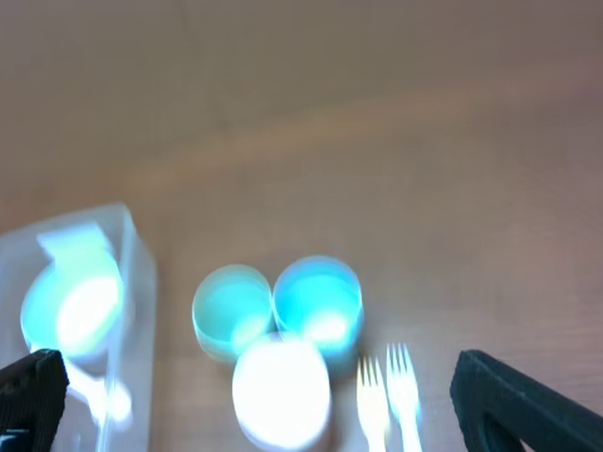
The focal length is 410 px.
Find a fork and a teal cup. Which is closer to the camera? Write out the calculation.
Fork: at (402, 387), depth ≈ 36.3 cm
Teal cup: at (233, 312), depth ≈ 41.7 cm
Depths: 36.3 < 41.7
Answer: fork
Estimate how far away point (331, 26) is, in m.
0.535
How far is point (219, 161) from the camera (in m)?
0.629
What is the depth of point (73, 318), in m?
0.490
